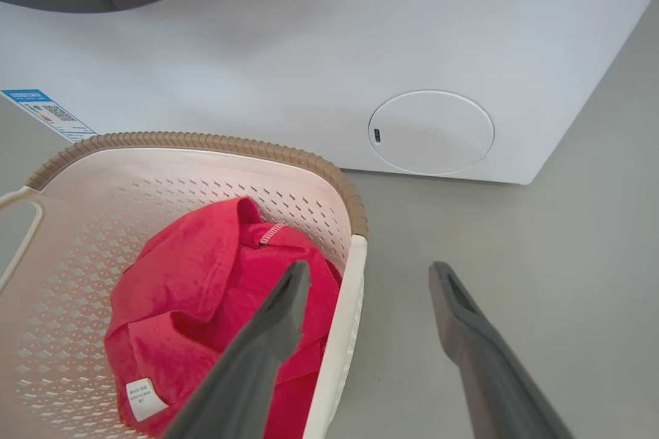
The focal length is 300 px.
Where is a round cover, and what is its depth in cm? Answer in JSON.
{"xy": [431, 130], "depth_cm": 32.2}
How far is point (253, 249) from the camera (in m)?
0.272
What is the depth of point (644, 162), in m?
0.364
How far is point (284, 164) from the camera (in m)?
0.244
